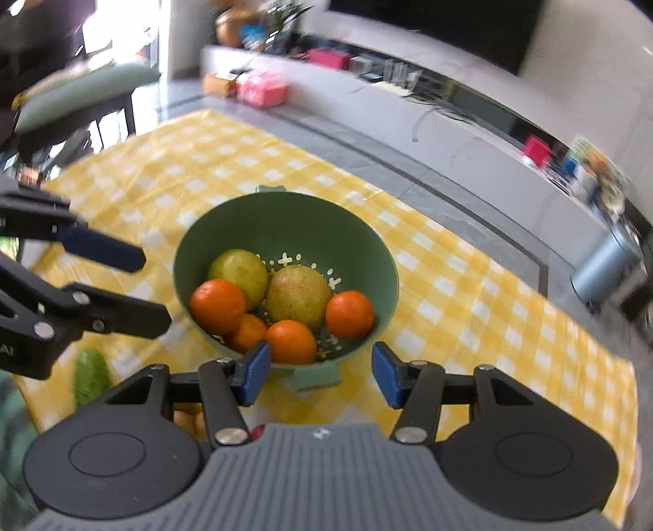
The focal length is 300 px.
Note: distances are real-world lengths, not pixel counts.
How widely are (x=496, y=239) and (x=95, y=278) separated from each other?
1.421 metres

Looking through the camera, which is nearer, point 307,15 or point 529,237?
point 529,237

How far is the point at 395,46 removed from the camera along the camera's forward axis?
4.581 feet

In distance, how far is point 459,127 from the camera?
1289 mm

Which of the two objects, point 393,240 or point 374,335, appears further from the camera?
point 393,240

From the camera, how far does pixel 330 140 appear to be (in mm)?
1510

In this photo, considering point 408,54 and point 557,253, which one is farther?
point 408,54

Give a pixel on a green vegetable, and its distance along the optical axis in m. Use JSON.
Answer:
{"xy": [92, 374], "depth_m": 0.197}

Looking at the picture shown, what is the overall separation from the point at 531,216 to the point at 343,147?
3.446 feet

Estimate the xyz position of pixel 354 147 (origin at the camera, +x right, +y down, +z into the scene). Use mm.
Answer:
(167, -671, 1503)

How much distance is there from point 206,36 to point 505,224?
8.860ft

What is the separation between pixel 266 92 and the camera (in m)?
1.622

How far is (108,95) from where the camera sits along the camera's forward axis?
23.01 inches

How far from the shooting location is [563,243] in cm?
123.2

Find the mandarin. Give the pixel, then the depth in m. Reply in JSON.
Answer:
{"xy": [350, 315], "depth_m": 0.250}

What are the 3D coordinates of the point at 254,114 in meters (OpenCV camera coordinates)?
(-0.407, -0.960, 1.620)

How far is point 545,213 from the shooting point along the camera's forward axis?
1230mm

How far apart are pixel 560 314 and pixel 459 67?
5.034 ft

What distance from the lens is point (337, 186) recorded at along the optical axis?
1.589ft
